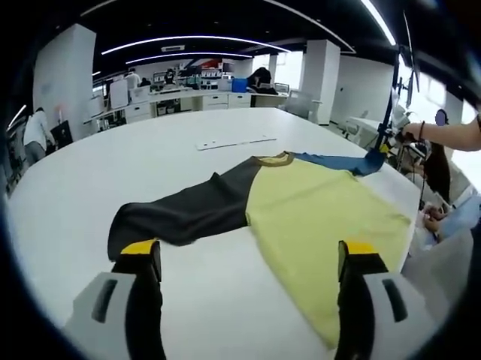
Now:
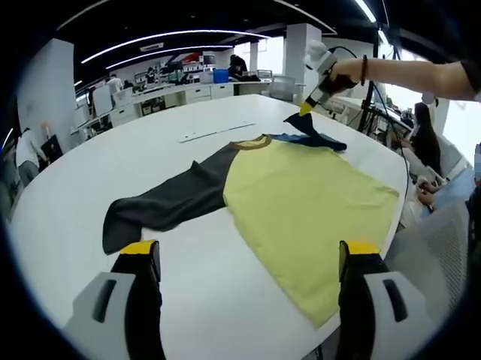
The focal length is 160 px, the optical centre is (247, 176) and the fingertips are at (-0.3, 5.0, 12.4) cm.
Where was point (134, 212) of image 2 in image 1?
[146, 220]
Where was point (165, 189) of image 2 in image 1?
[182, 199]
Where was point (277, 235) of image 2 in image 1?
[299, 259]
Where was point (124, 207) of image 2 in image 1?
[135, 213]
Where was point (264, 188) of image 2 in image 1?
[287, 209]
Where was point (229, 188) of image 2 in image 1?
[252, 206]
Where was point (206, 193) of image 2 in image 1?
[227, 209]
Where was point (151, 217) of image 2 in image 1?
[165, 229]
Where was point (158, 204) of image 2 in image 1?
[173, 215]
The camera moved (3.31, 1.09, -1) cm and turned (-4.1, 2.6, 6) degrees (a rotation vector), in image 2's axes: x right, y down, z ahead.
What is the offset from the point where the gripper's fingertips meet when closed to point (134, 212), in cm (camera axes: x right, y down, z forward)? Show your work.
Match in image 1: (146, 220)
Lens distortion: too large to triangulate
Estimated depth ~ 22.9 cm
Right of the camera ~ -20.4 cm
Down from the camera ~ 6.5 cm
From the fingertips = (right, down, depth) - fingertips = (-20.4, 6.5, 22.9) - (-0.3, 5.0, 12.4) = (-20.1, 1.5, 10.5) cm
Between the fingers? no
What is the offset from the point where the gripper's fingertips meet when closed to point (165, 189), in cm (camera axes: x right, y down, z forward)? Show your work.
Match in image 1: (182, 199)
Lens distortion: too large to triangulate
Estimated depth ~ 29.0 cm
Right of the camera ~ -16.6 cm
Down from the camera ~ 2.6 cm
From the fingertips = (right, down, depth) - fingertips = (-16.6, 2.6, 29.0) - (-0.3, 5.0, 12.4) = (-16.3, -2.4, 16.6) cm
Between the fingers? no
